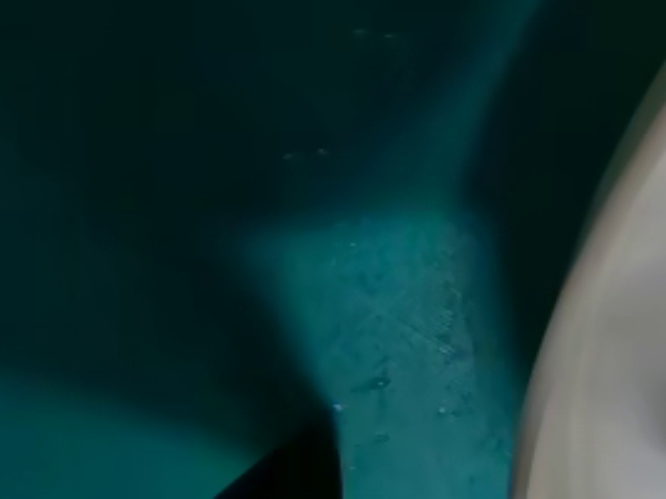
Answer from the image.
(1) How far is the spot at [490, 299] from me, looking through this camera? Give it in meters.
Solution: Approximately 0.087 m.
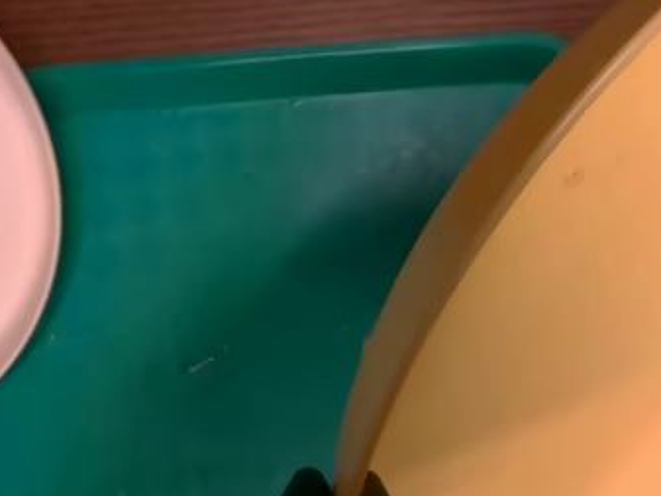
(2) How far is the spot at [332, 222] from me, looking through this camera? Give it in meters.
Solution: Approximately 0.258 m.
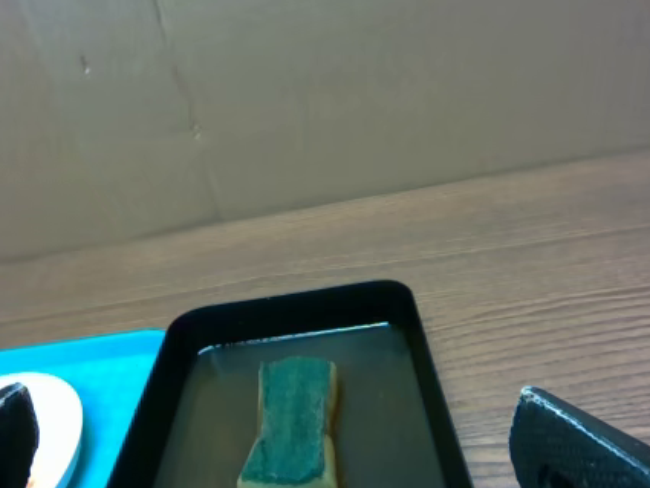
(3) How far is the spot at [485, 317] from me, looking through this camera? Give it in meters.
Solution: Approximately 0.392 m.
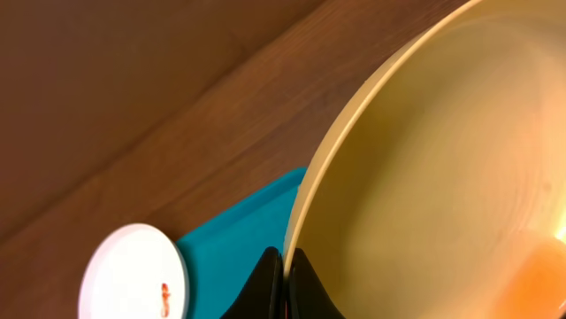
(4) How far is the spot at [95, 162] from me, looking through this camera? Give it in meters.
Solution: Approximately 0.552 m.
